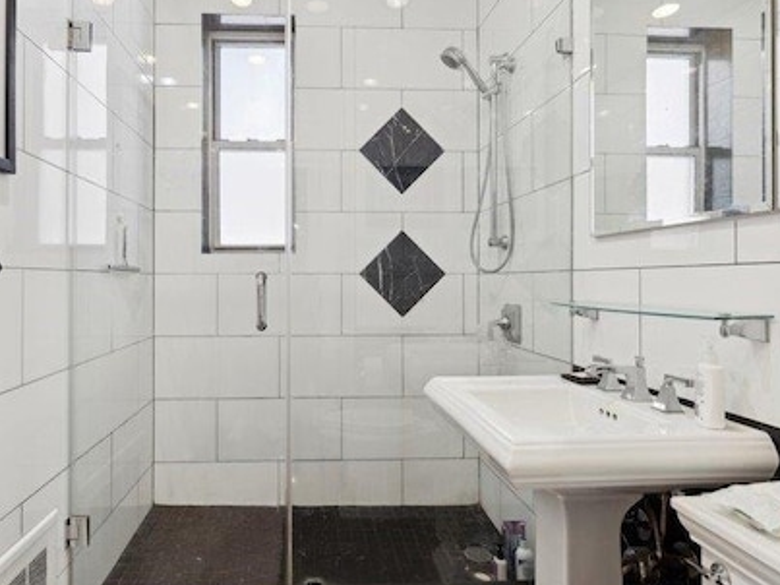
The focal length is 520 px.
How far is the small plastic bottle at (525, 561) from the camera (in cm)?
162.3
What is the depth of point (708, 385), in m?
0.987
